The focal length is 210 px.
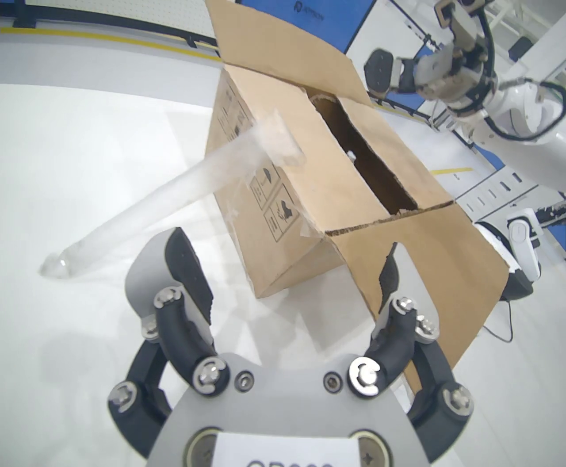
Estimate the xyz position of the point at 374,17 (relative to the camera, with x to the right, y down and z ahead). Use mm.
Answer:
(966, -2398, 2150)

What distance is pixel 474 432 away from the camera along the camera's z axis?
1.021m

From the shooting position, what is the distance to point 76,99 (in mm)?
315

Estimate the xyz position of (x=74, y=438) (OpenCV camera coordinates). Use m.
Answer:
(-0.172, 0.165, 0.147)

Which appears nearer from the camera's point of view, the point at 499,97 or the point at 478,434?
the point at 499,97

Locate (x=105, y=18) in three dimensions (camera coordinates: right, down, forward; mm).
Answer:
(-1349, -1595, 1368)

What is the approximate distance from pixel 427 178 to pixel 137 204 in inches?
15.21

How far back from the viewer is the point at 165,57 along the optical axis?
1.595 m

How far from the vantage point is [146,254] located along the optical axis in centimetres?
8.6

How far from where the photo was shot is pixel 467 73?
22.5 cm

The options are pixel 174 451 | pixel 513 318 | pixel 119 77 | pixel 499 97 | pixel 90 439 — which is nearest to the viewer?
pixel 174 451

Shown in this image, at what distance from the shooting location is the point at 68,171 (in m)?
0.256

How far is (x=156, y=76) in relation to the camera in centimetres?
142.9

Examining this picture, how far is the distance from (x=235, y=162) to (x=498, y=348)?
232.0 cm

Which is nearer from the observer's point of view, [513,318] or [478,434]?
[478,434]

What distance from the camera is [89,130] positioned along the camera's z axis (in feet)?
0.981

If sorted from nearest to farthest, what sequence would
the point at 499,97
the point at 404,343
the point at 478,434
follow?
the point at 404,343, the point at 499,97, the point at 478,434

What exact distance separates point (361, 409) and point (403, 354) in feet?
0.084

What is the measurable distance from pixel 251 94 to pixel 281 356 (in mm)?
299

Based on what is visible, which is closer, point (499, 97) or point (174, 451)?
point (174, 451)

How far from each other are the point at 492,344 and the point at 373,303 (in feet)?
7.110

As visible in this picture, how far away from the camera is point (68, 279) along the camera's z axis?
202mm

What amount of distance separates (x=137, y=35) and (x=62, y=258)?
236.4 centimetres
